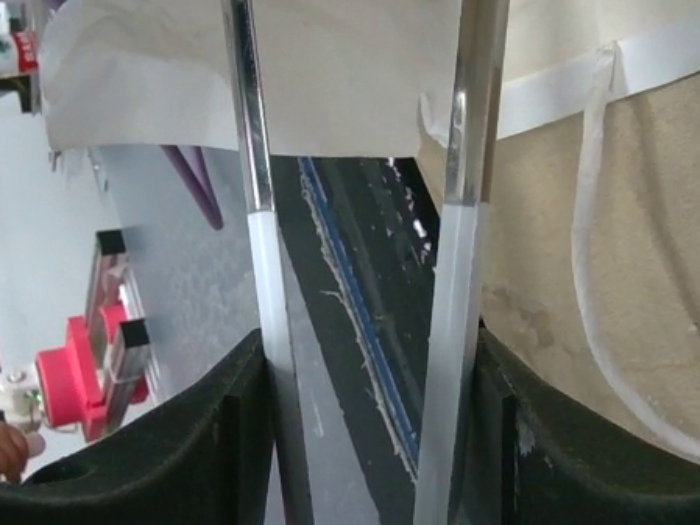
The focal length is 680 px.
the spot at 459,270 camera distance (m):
0.122
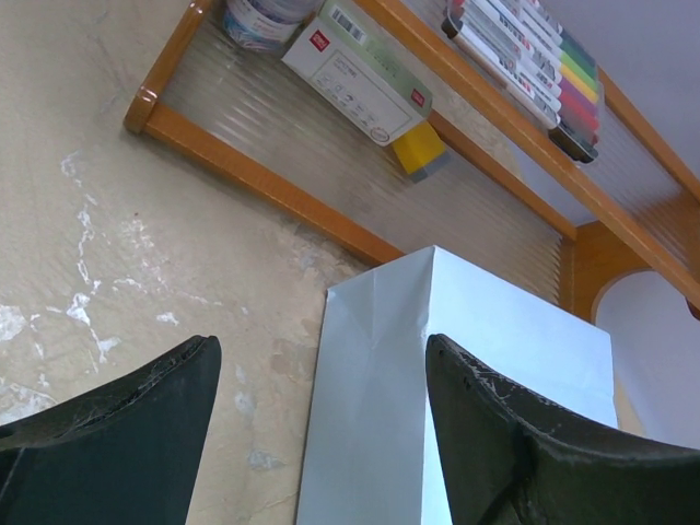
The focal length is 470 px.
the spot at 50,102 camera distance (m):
0.280
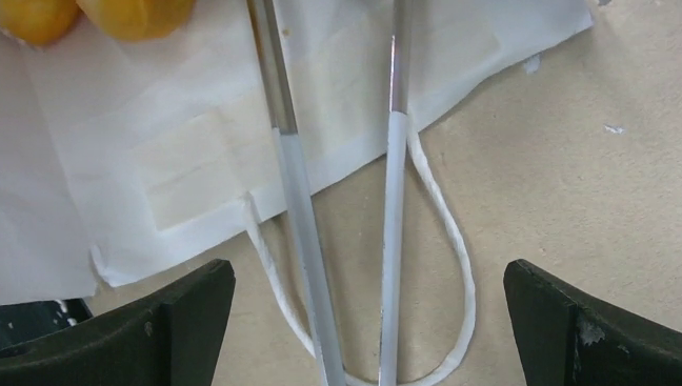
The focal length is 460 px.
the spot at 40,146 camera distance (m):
0.233
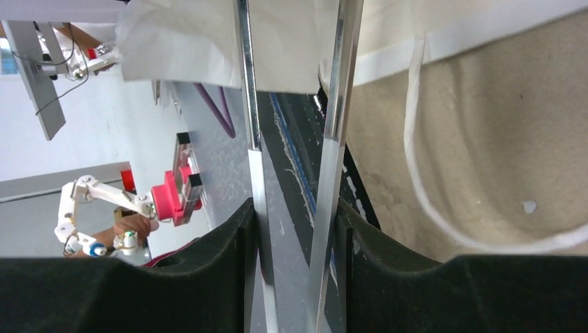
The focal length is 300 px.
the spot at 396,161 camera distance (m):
0.185
